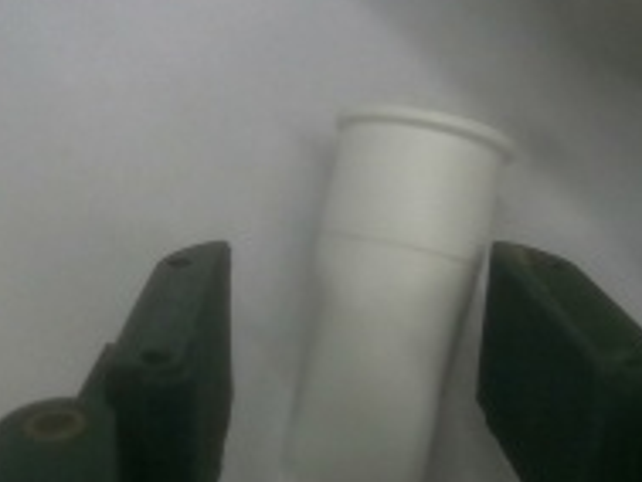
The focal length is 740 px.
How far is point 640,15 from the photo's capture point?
0.129 metres

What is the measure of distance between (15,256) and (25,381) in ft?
0.074

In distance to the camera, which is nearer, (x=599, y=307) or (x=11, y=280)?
(x=599, y=307)

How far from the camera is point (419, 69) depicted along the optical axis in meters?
0.130

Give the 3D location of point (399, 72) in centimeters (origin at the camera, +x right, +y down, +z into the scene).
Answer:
(1.3, -2.9, 13.0)

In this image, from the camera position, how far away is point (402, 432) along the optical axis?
10.2 centimetres

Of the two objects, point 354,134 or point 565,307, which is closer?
point 565,307

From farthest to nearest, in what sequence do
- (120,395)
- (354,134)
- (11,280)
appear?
(11,280), (354,134), (120,395)

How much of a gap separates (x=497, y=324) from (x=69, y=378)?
0.249 ft

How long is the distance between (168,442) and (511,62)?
9.1 centimetres

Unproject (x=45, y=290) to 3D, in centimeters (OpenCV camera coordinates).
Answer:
(-4.9, 0.9, 12.9)

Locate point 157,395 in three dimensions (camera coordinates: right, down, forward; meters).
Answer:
(-0.015, 0.015, 0.069)

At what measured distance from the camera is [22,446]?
0.063 meters

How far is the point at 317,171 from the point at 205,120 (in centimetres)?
2.2

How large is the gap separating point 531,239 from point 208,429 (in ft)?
0.227

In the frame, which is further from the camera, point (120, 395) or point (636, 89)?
point (636, 89)

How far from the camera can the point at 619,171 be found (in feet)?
0.414

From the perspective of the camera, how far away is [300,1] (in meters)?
0.132

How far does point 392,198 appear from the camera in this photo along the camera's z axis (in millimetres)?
103

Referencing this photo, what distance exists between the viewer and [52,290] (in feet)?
0.424

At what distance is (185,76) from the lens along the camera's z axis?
0.433 ft

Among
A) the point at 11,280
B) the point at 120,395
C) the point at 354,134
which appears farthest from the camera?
the point at 11,280

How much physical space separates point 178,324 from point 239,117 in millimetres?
62
